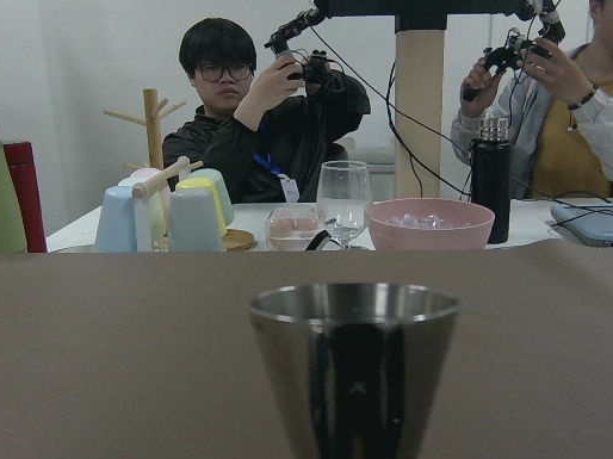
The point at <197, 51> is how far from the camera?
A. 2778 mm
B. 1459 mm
B
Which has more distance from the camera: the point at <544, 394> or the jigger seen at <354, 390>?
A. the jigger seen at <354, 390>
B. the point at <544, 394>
B
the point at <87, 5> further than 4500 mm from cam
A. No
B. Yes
A
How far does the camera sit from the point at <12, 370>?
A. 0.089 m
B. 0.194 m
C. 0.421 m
C
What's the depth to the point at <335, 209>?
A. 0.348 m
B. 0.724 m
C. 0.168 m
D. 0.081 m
B
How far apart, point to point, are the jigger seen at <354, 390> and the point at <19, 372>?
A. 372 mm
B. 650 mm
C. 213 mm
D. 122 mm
A
